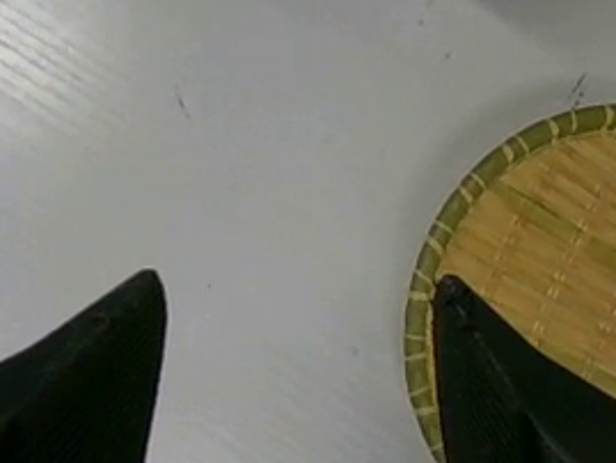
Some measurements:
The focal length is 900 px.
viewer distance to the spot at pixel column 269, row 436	0.351 m
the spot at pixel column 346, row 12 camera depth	0.348 m
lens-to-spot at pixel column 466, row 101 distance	0.357 m
